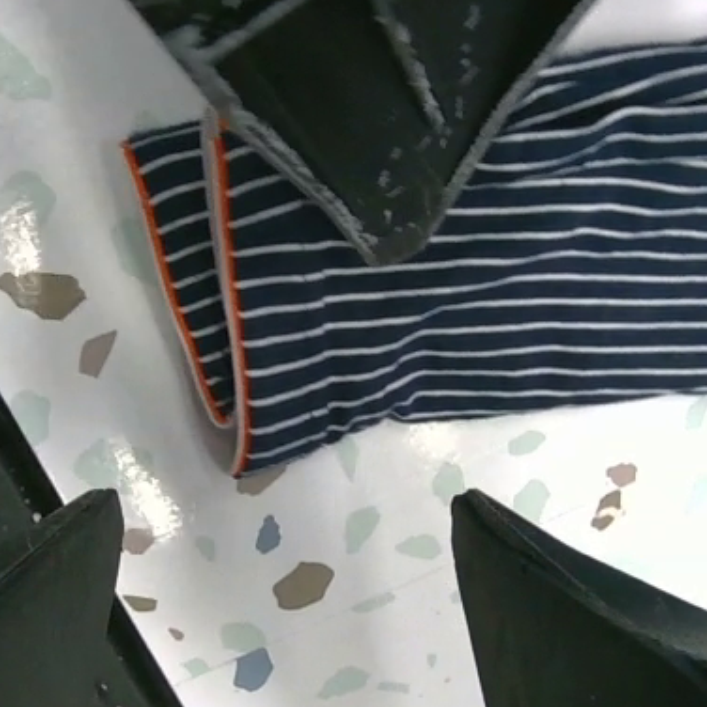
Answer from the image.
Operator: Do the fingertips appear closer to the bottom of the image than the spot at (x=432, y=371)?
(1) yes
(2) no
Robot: (1)
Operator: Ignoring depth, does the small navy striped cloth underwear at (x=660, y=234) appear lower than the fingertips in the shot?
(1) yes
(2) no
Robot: (2)
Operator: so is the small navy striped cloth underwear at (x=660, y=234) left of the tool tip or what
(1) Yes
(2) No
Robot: (2)
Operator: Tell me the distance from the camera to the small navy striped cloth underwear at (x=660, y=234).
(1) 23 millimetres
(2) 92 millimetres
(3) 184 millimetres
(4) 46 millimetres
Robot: (3)
